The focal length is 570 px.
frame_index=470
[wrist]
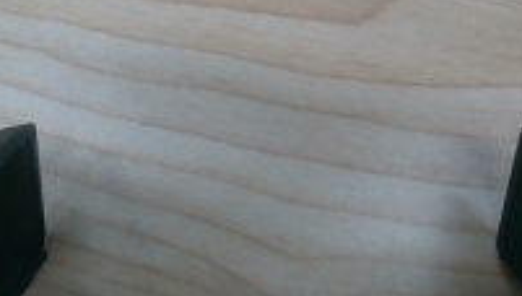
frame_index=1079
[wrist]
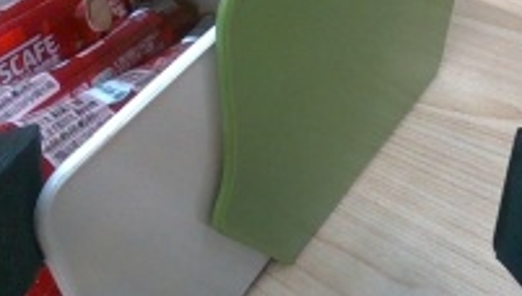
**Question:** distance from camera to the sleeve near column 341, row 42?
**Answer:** About 15.4 cm

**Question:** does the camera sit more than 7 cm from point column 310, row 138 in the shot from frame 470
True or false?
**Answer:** True

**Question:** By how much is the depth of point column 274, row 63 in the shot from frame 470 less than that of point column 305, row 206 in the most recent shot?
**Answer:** 6.8 cm

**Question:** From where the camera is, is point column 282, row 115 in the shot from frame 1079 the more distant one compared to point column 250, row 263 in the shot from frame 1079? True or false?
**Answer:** False

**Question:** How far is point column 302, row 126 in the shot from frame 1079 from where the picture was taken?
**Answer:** About 15.7 cm

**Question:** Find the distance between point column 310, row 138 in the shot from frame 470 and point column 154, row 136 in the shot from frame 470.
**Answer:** About 3.0 cm

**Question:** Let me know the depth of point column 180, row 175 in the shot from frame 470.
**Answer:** About 10.6 cm

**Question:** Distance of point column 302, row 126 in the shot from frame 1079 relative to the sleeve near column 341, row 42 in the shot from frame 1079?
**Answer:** About 2.5 cm

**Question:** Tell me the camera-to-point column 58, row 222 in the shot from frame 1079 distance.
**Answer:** About 8.4 cm

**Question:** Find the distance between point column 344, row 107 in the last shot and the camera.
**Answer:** About 17.7 cm

